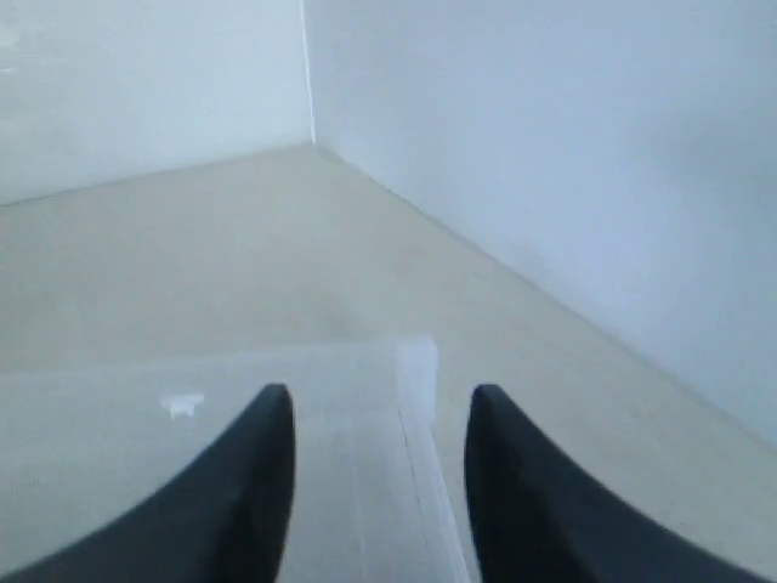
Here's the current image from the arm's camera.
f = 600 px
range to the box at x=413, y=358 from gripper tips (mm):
319
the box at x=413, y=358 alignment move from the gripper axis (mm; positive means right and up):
(23, -143)
